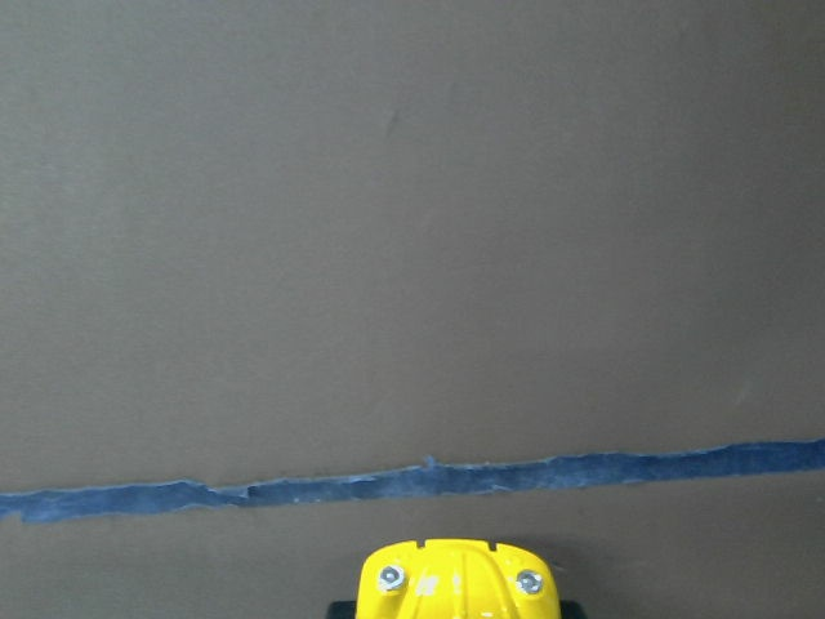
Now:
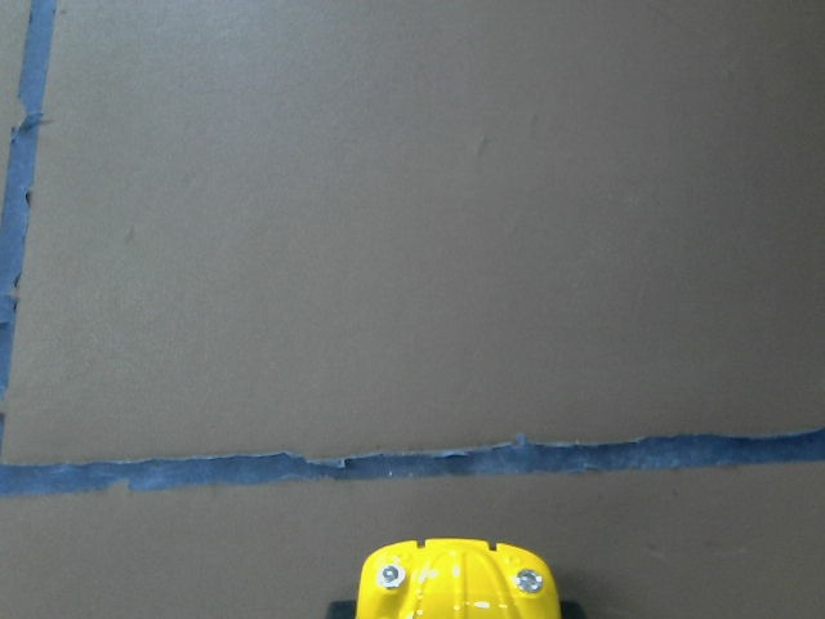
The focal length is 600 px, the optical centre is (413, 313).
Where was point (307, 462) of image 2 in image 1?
[209, 490]
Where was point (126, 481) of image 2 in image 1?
[19, 514]
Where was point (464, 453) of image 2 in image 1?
[372, 478]
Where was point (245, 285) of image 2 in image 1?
[124, 298]
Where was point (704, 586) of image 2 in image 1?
[600, 595]
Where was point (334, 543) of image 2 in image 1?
[242, 568]
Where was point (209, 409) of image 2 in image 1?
[98, 438]
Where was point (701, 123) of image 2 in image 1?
[648, 96]
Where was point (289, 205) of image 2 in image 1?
[167, 199]
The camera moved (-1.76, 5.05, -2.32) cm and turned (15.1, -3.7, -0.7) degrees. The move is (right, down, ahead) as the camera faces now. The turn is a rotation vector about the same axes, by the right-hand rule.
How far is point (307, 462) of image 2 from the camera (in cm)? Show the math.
In image 1: (209, 490)
Lens distortion: small
Corrected for the turn = (209, 490) rotated by (-15.1, 3.7, 0.7) degrees = (226, 672)
Shift in y = 672 − 462 = 210 px
Pixels from centre = 672 − 313 = 359 px
Depth = (focal length × move down − pixels from centre × move ahead) ÷ shift = (600 × 5.05 − 359 × (-2.32)) ÷ 210 = (3030 − (-832.88)) ÷ 210 = 3862.88 ÷ 210 = 18.4 cm
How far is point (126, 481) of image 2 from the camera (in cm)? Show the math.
In image 1: (19, 514)
Lens distortion: small
Corrected for the turn = (19, 514) rotated by (-15.1, 3.7, 0.7) degrees = (21, 693)
Shift in y = 693 − 481 = 212 px
Pixels from centre = 693 − 313 = 380 px
Depth = (focal length × move down − pixels from centre × move ahead) ÷ shift = (600 × 5.05 − 380 × (-2.32)) ÷ 212 = (3030 − (-881.6)) ÷ 212 = 3911.6 ÷ 212 = 18.5 cm
